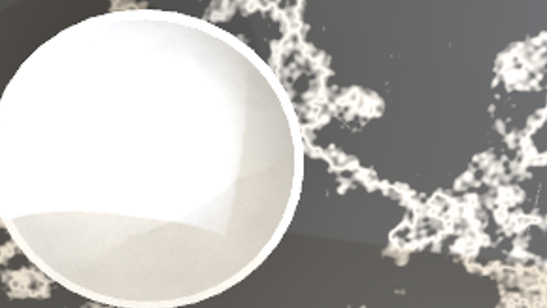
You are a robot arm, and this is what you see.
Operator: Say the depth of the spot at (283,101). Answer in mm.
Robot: I'd estimate 285 mm.
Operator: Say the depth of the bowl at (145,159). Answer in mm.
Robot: I'd estimate 308 mm.
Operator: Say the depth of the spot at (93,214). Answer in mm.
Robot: I'd estimate 310 mm.
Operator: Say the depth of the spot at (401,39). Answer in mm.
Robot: I'd estimate 308 mm.
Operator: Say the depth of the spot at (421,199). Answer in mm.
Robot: I'd estimate 327 mm.
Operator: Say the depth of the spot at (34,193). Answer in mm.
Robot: I'd estimate 298 mm.
